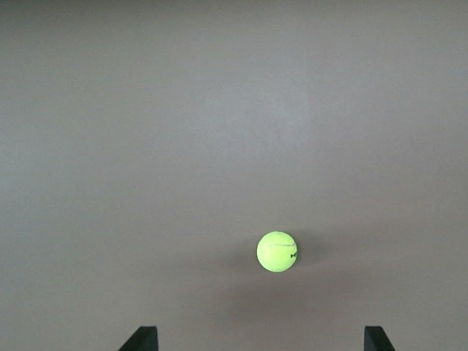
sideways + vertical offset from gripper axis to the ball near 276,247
left 3 mm; down 47 mm
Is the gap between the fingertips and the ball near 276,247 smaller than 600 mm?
yes
